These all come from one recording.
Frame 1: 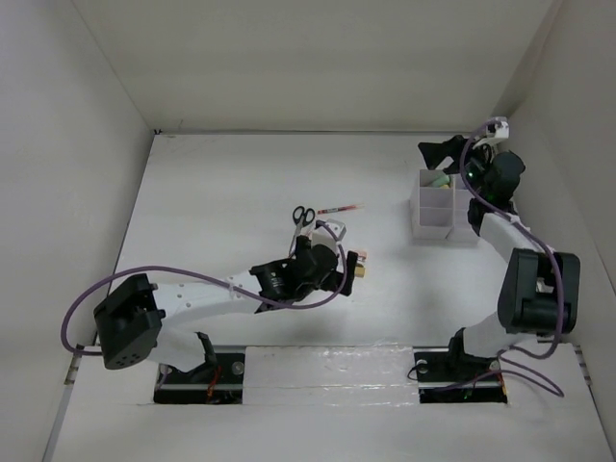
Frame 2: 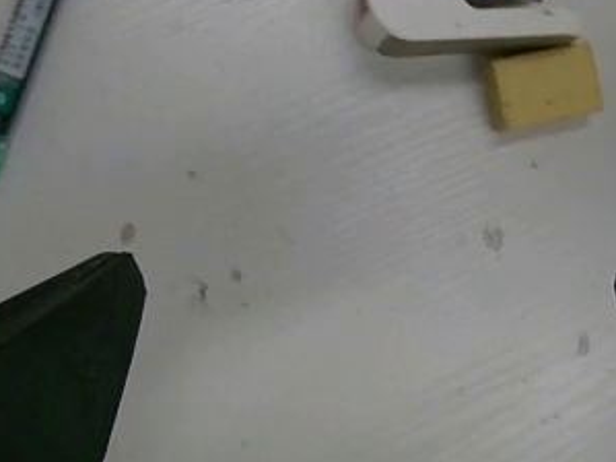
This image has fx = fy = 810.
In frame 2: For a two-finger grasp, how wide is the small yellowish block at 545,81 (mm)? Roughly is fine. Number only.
23
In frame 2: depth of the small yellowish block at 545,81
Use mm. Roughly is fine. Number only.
242
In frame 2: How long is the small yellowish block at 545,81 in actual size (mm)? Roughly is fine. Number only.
35
